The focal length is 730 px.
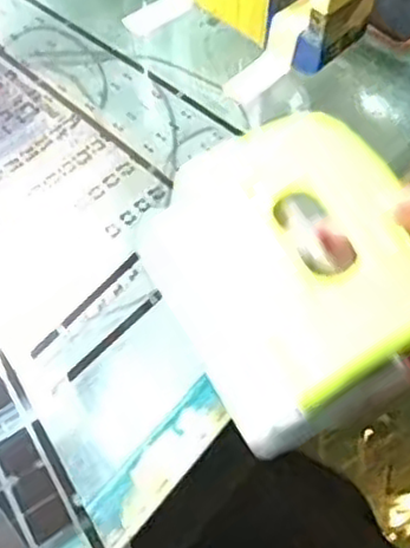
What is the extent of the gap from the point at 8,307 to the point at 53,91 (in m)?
0.15

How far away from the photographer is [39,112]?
42.8cm

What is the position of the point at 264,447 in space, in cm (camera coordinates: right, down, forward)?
(2.0, 5.8, 26.5)

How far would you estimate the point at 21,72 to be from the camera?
44.5 cm

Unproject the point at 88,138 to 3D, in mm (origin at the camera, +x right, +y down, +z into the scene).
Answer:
(-68, -79, 417)

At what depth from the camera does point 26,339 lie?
0.36 meters

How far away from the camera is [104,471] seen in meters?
0.33

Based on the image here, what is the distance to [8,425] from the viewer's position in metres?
0.34

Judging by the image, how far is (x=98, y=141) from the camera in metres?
0.42

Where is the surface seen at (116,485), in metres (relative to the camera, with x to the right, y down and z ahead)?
(-0.039, 0.089, 0.332)

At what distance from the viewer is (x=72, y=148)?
0.41 metres

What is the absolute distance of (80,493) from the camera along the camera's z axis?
32.7cm

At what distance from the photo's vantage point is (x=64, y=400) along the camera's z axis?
34.5cm
